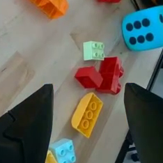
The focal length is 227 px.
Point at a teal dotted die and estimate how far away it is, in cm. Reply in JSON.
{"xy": [147, 28], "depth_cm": 43.4}
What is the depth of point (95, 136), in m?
0.39
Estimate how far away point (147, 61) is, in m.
0.53
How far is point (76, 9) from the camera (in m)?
0.40
